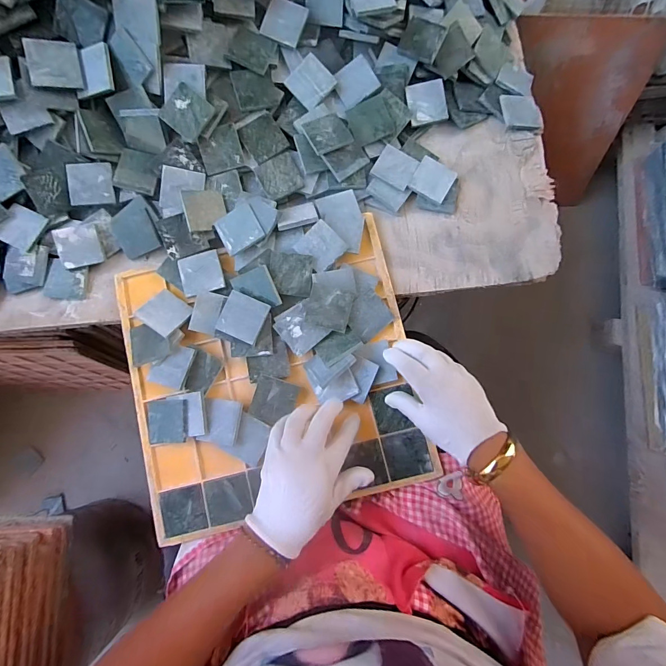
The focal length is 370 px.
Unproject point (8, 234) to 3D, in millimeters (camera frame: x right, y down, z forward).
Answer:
(-407, -123, 459)

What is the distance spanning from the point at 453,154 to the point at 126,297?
468mm

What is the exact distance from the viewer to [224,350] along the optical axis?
45.3cm

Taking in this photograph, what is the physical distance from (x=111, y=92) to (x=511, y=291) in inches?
41.12

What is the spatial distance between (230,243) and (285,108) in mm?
199

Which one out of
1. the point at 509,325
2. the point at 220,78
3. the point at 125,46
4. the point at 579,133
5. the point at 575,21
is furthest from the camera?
the point at 509,325

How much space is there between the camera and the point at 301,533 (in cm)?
33.2

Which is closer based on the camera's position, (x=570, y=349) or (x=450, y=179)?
(x=450, y=179)

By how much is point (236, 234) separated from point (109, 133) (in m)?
0.213

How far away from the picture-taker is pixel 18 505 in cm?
88.7

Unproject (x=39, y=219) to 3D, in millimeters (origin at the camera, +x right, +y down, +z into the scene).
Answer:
(-379, -147, 473)

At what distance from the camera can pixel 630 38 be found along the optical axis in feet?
2.305

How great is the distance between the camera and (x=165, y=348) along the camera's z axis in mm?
436

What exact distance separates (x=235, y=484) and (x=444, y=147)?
0.504 m

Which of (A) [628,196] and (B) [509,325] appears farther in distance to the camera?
(B) [509,325]

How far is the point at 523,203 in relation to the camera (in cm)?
46.5

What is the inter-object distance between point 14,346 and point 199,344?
1.371ft

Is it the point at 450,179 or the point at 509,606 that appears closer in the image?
the point at 509,606

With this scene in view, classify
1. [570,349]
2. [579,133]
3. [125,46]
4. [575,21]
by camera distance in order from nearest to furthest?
[125,46], [575,21], [579,133], [570,349]

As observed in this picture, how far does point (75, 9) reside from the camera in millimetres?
405

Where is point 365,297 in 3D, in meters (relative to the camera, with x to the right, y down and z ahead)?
(0.038, -0.041, 0.427)

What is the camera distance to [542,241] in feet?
1.482

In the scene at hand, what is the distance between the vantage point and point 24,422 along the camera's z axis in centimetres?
94.5
